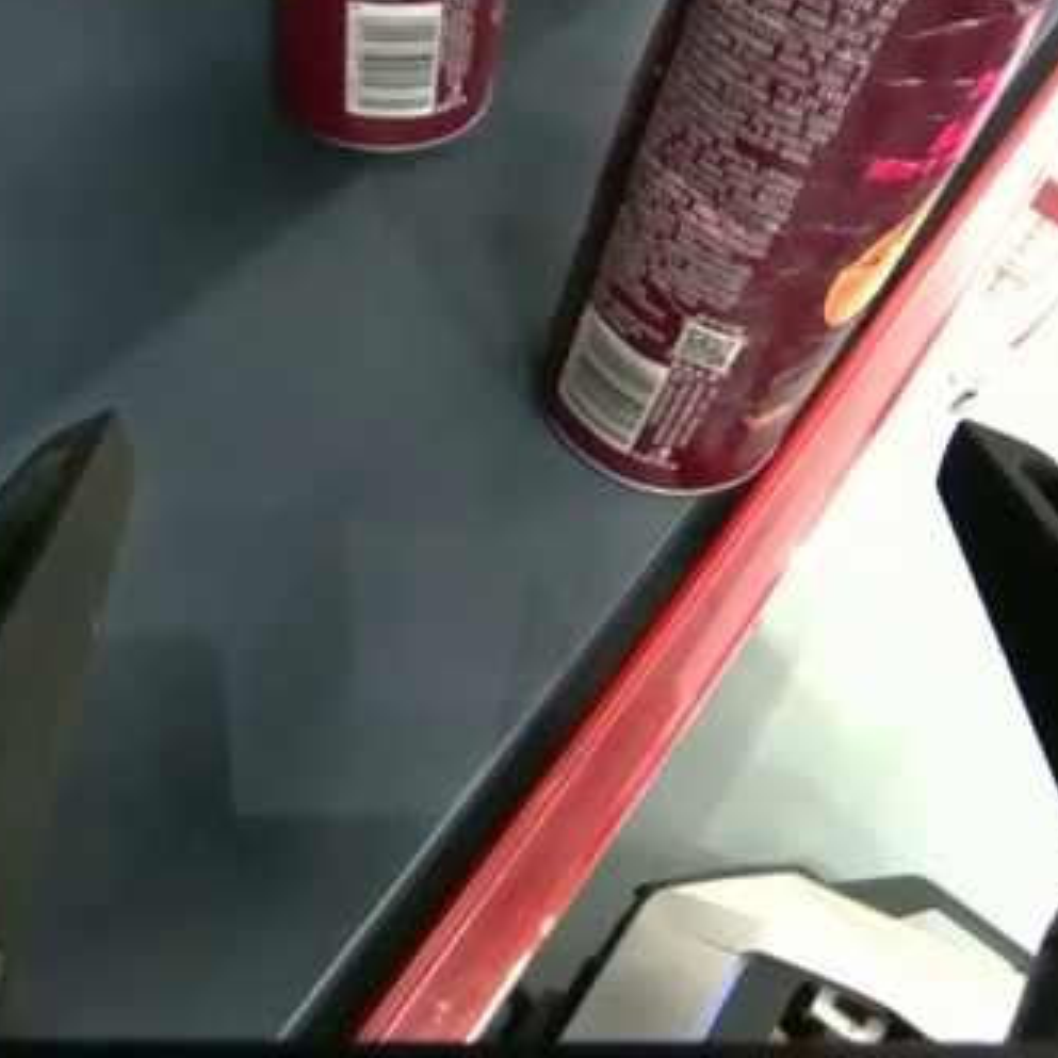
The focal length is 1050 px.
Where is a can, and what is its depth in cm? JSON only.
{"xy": [855, 14], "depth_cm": 15.8}
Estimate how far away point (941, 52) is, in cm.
15.9
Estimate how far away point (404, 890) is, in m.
0.205
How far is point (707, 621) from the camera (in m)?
0.262
